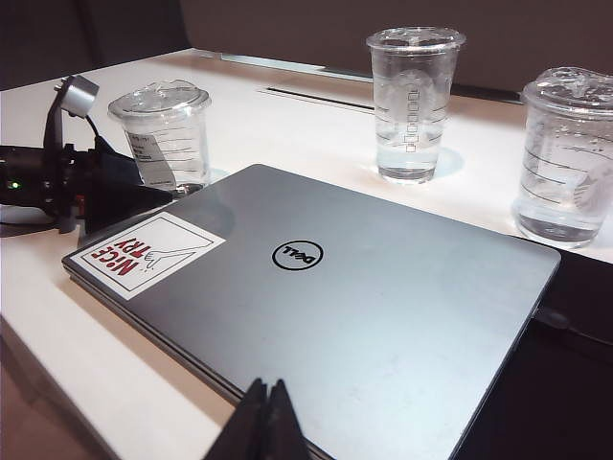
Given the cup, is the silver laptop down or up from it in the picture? Down.
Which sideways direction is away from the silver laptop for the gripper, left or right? Left.
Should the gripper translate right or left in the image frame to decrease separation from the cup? Right.
